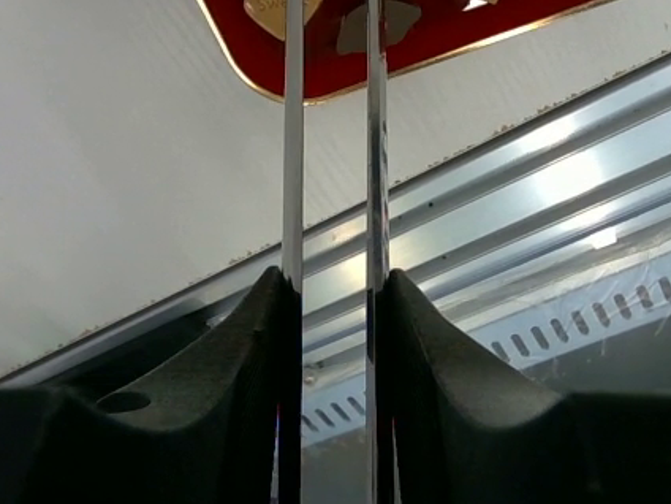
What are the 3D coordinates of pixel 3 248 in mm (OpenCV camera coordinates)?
(-168, -2, 316)

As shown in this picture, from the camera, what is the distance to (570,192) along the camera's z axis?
273mm

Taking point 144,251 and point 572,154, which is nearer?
point 572,154

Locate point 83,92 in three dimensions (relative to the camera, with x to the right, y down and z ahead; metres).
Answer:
(-0.108, -0.068, 0.263)

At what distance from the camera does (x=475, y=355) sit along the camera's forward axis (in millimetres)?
96

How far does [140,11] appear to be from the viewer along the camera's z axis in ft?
0.790

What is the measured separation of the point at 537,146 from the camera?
262 mm

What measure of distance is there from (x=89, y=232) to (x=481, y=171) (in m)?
0.190

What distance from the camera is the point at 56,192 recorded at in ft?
0.964

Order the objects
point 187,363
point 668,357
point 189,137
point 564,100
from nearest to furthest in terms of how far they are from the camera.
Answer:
point 187,363 < point 564,100 < point 189,137 < point 668,357

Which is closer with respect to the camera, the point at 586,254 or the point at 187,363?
the point at 187,363

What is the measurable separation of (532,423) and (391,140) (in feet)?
0.760

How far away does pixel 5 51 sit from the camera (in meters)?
0.254

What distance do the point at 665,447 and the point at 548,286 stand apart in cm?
28.4

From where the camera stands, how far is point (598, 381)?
33.7 cm

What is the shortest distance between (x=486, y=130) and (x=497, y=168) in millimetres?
19

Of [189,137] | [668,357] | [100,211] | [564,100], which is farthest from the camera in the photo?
[668,357]

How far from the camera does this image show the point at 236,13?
0.744ft

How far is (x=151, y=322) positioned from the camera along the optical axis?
0.339 metres

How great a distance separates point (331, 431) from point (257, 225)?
0.148 m

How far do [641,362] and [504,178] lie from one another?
0.136 m

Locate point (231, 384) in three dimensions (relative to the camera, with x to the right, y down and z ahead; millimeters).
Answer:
(-14, 17, 83)

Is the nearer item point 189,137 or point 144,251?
point 189,137
